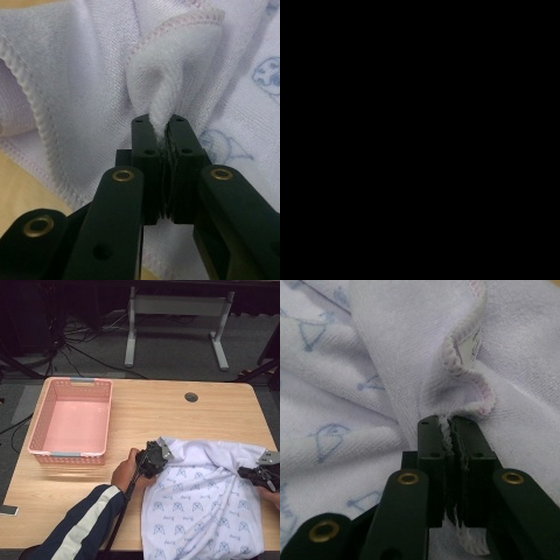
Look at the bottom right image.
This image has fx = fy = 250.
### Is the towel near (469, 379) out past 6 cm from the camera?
yep

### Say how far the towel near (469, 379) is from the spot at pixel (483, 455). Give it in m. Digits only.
0.060

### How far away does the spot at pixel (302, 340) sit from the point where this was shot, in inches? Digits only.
5.9

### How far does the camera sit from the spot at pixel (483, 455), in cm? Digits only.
8.3

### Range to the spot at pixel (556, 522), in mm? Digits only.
58

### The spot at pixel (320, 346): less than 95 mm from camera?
nope

